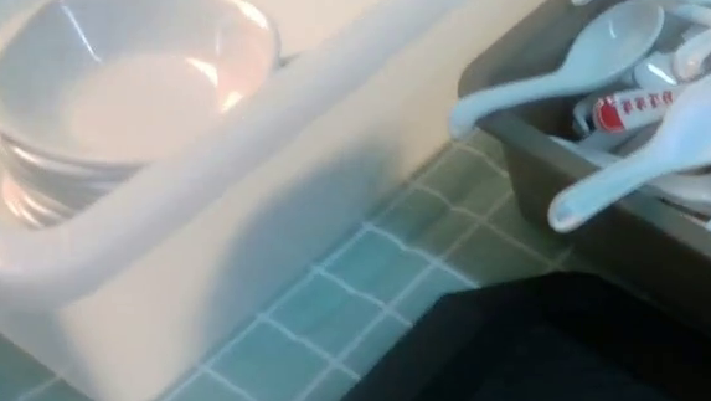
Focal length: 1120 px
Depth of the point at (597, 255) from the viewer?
Close to 56.2 cm.

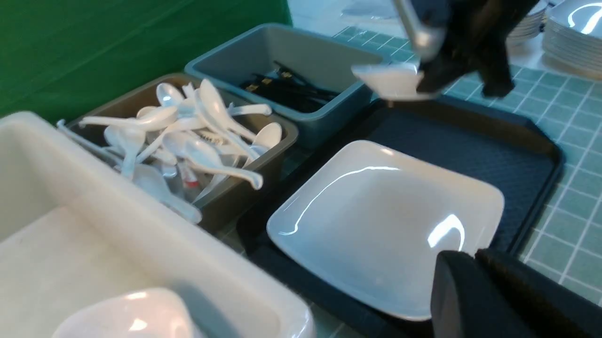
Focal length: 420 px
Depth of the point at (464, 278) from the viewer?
Close to 9.9 cm.

